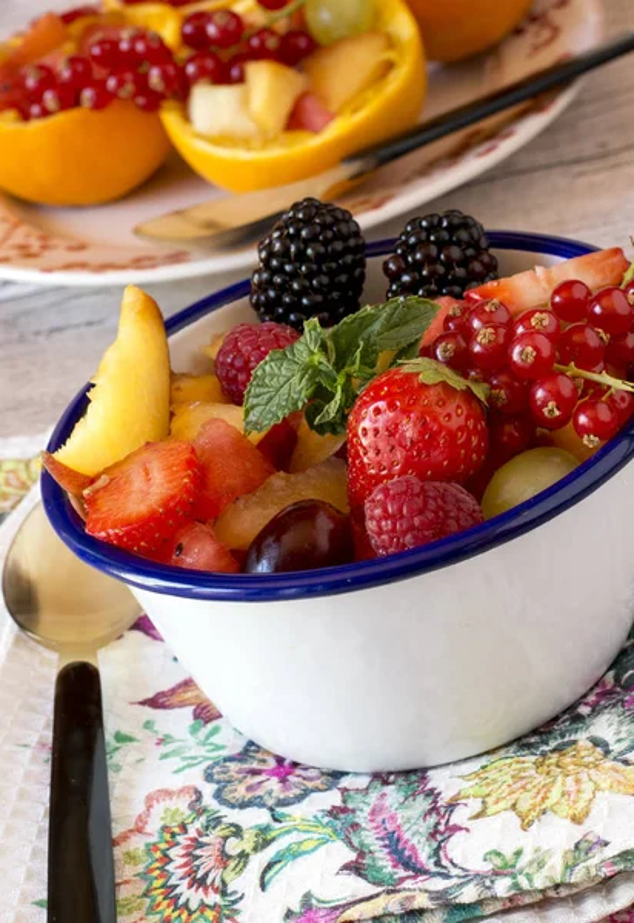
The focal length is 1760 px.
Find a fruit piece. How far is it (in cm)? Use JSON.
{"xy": [125, 391], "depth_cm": 37.0}
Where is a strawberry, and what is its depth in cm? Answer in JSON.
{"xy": [414, 428], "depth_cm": 32.9}
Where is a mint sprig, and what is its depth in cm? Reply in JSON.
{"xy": [333, 365], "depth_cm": 35.3}
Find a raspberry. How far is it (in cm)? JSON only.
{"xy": [417, 513], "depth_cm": 31.4}
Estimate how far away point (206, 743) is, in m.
0.377
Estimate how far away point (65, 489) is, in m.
0.355
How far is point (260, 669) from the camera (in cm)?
33.9
